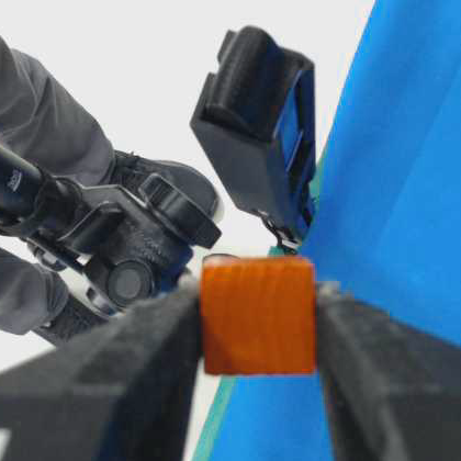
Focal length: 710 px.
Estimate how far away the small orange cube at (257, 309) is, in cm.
15.9
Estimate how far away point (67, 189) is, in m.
0.317
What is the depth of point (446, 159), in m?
0.451
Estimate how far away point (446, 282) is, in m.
0.438
